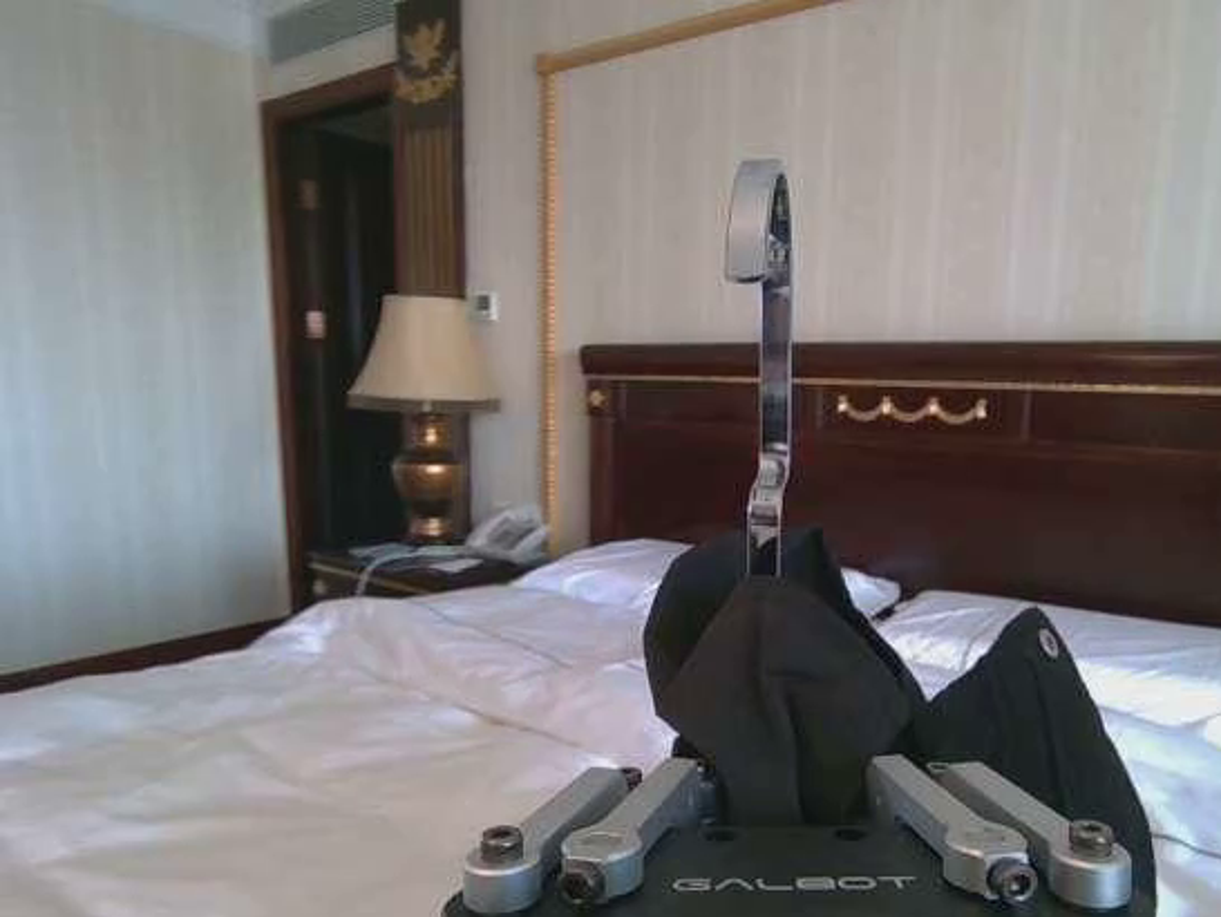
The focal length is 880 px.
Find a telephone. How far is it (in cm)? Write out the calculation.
Location: (515, 535)
Endpoints: (470, 534), (546, 534)
Span in the image = 546 − 470 = 76 px
Actual span ≈ 21.7 cm
Distance = focal length × actual span ÷ span in the image = 880 × 21.7 ÷ 76 = 251.3 cm
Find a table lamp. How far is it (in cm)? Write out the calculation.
Location: (426, 370)
Endpoints: (396, 487), (451, 298)
Span in the image = √((451 − 396)² + (487 − 298)²) = 197 px
Actual span ≈ 58.4 cm
Distance = focal length × actual span ÷ span in the image = 880 × 58.4 ÷ 197 = 260.9 cm
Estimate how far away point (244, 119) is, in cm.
334.7
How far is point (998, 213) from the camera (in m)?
1.86
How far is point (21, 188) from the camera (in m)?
2.82
